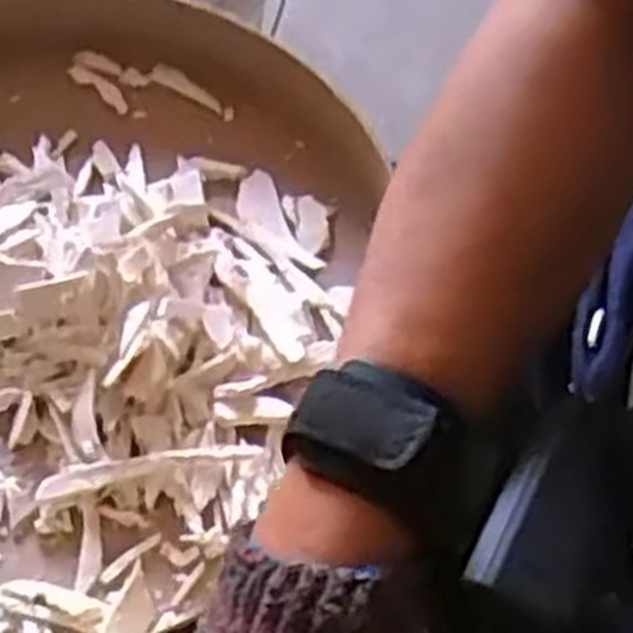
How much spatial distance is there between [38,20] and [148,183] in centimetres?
9.9

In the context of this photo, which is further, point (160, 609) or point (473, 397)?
point (160, 609)

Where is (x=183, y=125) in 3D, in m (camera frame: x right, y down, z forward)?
(-0.060, -0.086, 0.499)

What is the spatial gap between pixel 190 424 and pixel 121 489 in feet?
0.118

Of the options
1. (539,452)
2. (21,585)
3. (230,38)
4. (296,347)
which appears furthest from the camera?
(230,38)

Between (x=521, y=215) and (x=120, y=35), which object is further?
(x=120, y=35)

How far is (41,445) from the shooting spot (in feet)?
1.390

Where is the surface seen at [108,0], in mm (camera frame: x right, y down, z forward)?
(-95, -145, 499)

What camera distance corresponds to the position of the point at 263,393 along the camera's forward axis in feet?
1.403

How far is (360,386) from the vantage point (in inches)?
12.30

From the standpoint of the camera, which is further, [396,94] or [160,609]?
[396,94]

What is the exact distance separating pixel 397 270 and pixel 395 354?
0.027 metres

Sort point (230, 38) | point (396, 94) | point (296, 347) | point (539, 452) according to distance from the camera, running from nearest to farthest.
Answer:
point (539, 452)
point (296, 347)
point (230, 38)
point (396, 94)

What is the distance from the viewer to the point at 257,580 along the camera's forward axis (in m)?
0.301

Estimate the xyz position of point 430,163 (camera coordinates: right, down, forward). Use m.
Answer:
(0.033, -0.046, 0.337)

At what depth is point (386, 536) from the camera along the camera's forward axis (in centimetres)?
30.7

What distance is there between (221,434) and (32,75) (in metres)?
0.207

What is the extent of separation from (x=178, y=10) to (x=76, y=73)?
5.7 cm

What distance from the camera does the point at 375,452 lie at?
0.985 ft

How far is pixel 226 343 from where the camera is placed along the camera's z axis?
17.17 inches

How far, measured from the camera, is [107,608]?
39.2 cm

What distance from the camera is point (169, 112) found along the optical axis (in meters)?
0.506
